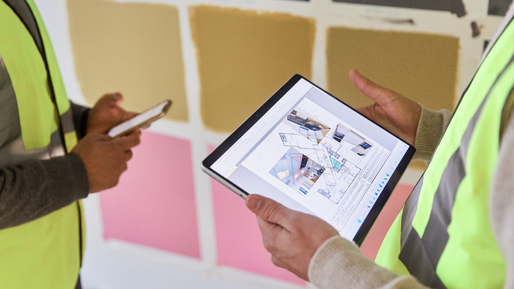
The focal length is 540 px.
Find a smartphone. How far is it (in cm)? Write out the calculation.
Pixel: (141, 120)
Opposite edges: (109, 136), (171, 103)
Size in pixels = sqrt((171 - 109)^2 + (136 - 103)^2) = 70 px
Physical size ≈ 13.0 cm
Depth = focal length * physical size / size in pixels = 540 * 13.0 / 70 = 100.3 cm
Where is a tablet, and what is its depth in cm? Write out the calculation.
Pixel: (313, 158)
Opposite edges: (228, 137), (399, 178)
Size in pixels = sqrt((399 - 228)^2 + (178 - 137)^2) = 176 px
Physical size ≈ 26.6 cm
Depth = focal length * physical size / size in pixels = 540 * 26.6 / 176 = 81.6 cm
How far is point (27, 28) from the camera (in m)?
0.862
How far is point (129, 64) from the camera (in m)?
1.155
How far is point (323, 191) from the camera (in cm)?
79.5
